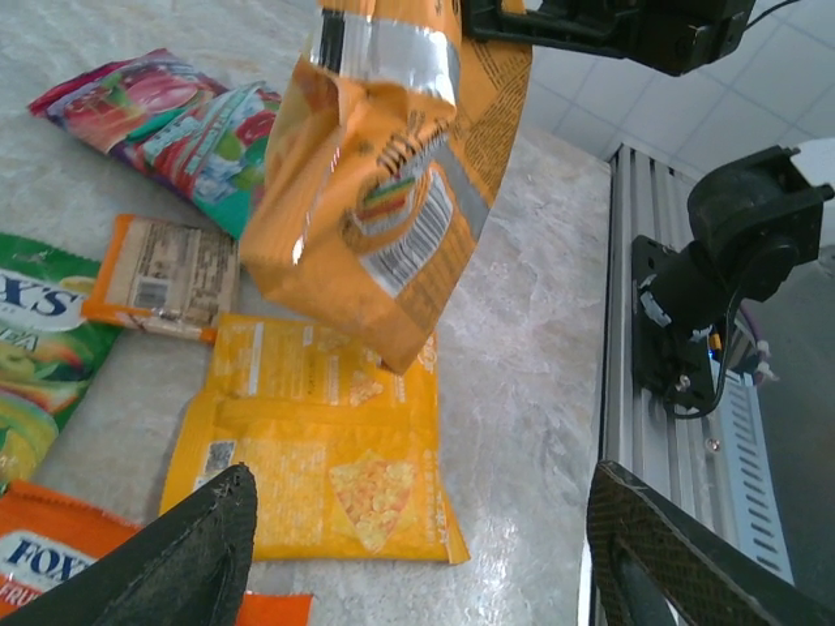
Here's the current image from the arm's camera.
In this image, the farther of the orange packet at [166, 281] and the yellow packet at [393, 136] from the gripper's fingertips is the orange packet.
The horizontal direction the yellow packet at [393, 136] must move in the image to reach the green packet at [54, 351] is left.
Relative to the yellow packet at [393, 136], the green packet at [54, 351] in camera depth is farther.
